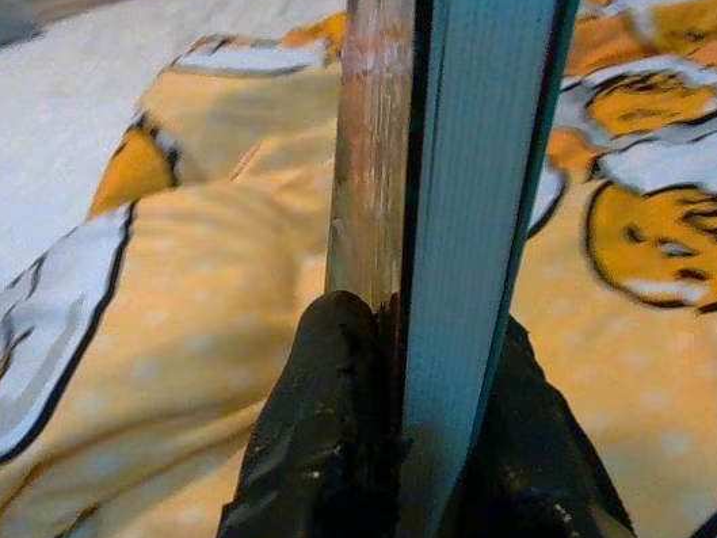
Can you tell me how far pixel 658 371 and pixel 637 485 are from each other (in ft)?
0.199

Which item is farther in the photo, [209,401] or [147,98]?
[147,98]

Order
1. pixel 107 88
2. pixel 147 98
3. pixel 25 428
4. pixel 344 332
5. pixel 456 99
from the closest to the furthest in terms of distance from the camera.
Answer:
pixel 456 99
pixel 344 332
pixel 25 428
pixel 147 98
pixel 107 88

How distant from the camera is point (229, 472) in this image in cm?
25.2

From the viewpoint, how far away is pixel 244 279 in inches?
11.96

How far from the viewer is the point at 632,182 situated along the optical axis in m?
0.370

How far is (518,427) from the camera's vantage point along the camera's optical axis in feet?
0.205

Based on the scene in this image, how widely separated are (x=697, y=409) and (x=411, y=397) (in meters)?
0.223

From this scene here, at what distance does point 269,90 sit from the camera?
41.2 cm

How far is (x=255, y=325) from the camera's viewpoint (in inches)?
11.18

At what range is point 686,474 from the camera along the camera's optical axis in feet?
0.693

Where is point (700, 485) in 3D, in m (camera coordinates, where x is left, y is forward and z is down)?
(-0.129, 0.207, 0.082)

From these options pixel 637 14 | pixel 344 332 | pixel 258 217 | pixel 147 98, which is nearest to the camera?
pixel 344 332

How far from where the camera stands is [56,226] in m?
0.487

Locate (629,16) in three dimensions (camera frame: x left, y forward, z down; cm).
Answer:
(-28.9, 57.8, -26.9)

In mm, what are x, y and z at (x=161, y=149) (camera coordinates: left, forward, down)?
(142, 394, -86)

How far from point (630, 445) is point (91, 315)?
0.839ft

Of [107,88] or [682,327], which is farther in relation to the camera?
[107,88]

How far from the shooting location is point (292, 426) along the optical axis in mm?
63

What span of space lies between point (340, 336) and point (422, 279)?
21mm

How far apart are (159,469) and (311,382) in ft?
0.695

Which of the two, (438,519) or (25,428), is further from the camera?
(25,428)

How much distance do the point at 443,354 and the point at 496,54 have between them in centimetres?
3.2
